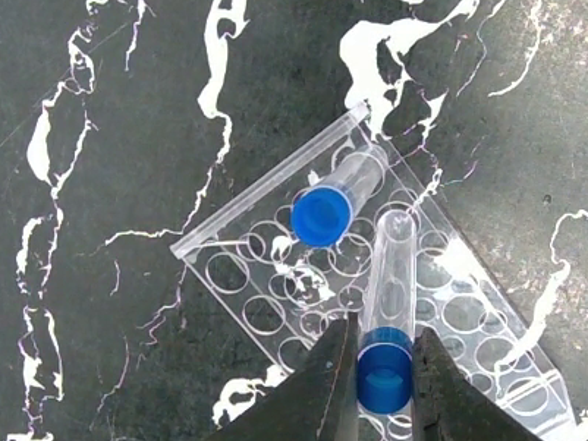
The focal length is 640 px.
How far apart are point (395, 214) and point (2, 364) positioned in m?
0.187

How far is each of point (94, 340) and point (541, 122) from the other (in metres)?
0.200

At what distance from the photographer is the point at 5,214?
270 mm

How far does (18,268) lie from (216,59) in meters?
0.122

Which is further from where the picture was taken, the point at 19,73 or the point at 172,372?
the point at 172,372

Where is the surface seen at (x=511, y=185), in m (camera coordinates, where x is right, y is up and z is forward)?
(0.077, 0.013, 0.218)

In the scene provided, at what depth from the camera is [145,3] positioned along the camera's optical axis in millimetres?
231

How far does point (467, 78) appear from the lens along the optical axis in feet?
0.693

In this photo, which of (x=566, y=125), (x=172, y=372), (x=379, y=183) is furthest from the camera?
(x=172, y=372)

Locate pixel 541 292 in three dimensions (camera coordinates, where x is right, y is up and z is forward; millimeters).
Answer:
(93, -27, 226)

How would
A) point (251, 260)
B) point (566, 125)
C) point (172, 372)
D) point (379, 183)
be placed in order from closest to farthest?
point (566, 125) < point (379, 183) < point (251, 260) < point (172, 372)

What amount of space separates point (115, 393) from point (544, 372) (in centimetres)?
18.2

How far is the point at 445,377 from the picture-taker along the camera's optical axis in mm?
105

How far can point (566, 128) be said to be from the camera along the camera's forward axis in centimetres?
20.7

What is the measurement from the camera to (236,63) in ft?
0.751

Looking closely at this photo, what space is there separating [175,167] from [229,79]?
4.0 centimetres

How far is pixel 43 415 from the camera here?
0.298 metres

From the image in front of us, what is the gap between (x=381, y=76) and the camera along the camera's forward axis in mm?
218

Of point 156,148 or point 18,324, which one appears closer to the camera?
point 156,148

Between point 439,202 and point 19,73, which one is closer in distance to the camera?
point 439,202

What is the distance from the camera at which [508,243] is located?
0.733ft

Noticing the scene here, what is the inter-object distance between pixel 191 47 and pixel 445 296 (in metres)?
0.127

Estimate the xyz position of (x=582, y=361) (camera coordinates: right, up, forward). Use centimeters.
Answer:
(11.2, -5.4, 23.0)
